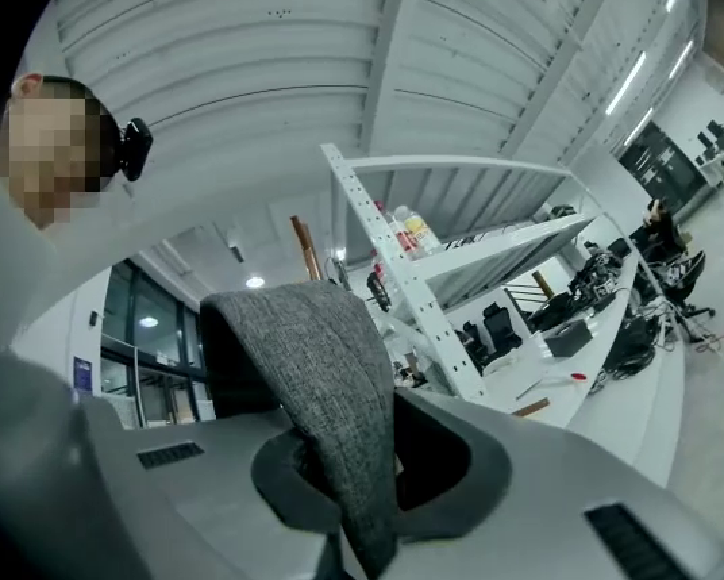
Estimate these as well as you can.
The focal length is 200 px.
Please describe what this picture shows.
A wide-angle view from a gripper holding a piece of grey fabric in a bright workshop, with a white metal shelf, cluttered tables and a person whose face is blurred.

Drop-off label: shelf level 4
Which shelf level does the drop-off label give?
Level 4

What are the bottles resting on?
The bottles are on the white metal shelf.

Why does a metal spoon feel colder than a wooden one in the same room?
Metal conducts heat away from your hand faster than wood does.

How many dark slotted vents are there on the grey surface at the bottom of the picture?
There are two dark slotted vents.

Could you estimate how far the point at (x=300, y=404) is from the camera?
2.8 in

